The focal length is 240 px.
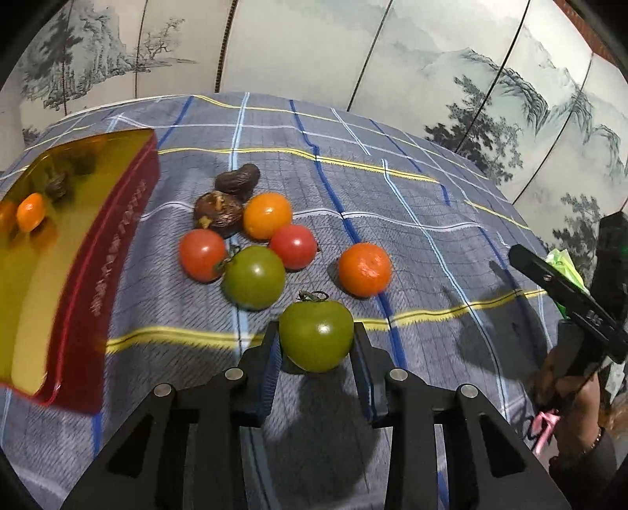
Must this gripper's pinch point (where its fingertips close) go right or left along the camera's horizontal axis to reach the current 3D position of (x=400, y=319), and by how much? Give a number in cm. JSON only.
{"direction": "right", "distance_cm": 6.2}

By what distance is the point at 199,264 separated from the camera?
12.8 cm

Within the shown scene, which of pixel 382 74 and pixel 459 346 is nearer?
pixel 459 346

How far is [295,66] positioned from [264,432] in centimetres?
92.4

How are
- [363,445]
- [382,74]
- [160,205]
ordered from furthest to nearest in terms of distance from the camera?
[382,74] → [160,205] → [363,445]

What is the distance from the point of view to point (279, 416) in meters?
0.107

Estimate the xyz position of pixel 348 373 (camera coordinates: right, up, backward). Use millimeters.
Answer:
(20, -64, -131)

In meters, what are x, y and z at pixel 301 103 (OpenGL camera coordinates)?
(-0.032, 0.376, -0.467)

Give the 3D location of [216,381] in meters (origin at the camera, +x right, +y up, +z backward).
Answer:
(-0.033, -0.039, -0.070)

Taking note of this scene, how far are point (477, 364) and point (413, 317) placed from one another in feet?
0.247

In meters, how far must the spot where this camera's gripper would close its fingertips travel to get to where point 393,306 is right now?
0.070

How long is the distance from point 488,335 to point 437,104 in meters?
0.913

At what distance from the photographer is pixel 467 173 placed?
521 millimetres

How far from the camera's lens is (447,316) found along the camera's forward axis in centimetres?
17.9

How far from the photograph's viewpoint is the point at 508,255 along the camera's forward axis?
0.140 meters

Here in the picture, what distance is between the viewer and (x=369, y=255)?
0.159 metres

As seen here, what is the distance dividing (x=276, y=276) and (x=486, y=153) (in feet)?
3.739

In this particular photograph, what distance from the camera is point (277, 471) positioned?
87 mm

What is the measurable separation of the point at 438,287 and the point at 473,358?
73 mm

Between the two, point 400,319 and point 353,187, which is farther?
point 353,187

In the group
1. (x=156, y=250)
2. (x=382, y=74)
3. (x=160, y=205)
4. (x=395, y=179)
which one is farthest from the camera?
(x=382, y=74)

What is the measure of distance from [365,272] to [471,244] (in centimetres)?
19.2

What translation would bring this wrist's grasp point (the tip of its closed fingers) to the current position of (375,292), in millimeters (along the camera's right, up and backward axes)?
(41, 17, -29)

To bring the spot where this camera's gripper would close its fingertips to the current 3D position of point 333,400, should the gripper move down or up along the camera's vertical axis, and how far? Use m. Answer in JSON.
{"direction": "down", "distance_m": 0.041}

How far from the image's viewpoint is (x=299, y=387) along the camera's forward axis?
0.396 feet

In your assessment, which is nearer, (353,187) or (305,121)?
(353,187)

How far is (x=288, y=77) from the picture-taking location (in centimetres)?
64.5
